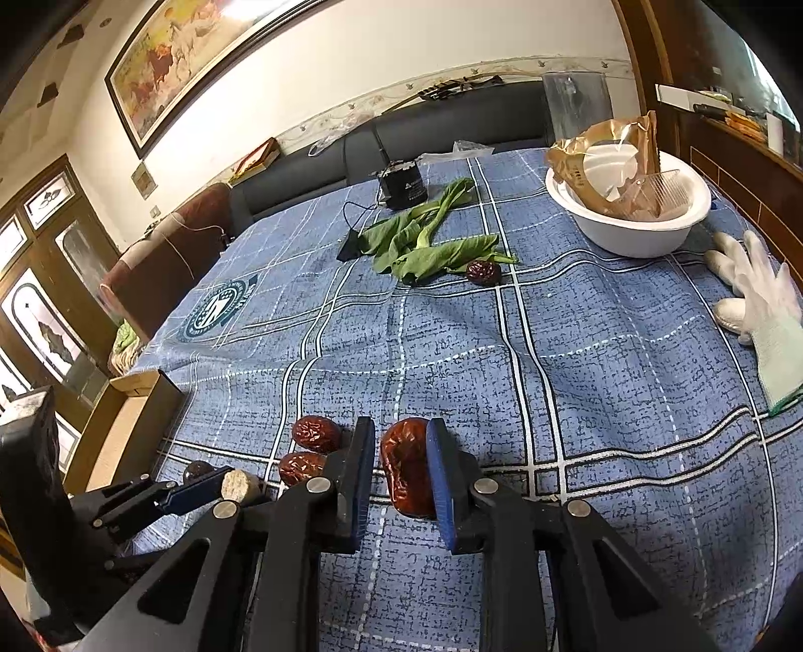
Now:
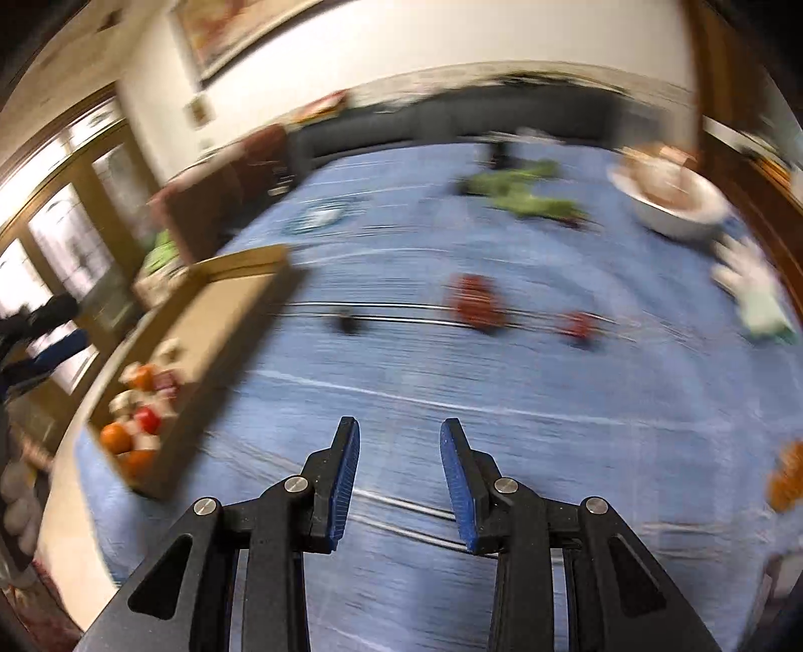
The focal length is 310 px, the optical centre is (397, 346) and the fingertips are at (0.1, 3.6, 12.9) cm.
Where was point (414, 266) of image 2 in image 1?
[266, 391]
